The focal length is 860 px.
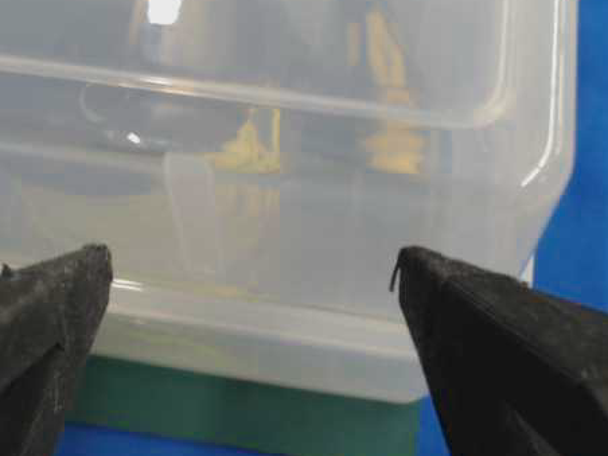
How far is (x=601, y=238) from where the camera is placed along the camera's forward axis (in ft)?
1.014

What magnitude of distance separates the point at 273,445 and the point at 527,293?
0.158 metres

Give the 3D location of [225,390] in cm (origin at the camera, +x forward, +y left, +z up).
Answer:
(27.8, 2.6, -5.3)

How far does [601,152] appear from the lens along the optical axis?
325mm

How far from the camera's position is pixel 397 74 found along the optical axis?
328mm

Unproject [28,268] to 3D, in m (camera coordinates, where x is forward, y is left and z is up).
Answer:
(0.141, 0.046, -0.007)

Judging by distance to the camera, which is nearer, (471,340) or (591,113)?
(471,340)

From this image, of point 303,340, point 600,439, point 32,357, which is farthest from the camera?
point 303,340

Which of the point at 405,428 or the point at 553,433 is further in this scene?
the point at 405,428

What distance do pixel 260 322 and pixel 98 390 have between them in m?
0.091

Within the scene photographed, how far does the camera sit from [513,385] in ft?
0.366

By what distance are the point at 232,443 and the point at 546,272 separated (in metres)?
0.123

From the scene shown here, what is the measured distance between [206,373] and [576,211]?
14.4cm

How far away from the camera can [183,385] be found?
10.95 inches

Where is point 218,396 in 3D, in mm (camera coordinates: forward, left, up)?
(277, 28, -55)

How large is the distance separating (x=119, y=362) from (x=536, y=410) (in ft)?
0.651

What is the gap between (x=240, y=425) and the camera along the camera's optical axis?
10.74 inches

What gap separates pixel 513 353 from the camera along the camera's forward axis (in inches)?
4.36

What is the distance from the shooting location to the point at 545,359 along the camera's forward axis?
10.2cm

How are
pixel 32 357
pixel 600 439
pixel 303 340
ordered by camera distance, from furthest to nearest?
pixel 303 340, pixel 32 357, pixel 600 439

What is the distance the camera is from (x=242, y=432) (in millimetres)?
272

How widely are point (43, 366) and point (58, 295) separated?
0.042 feet
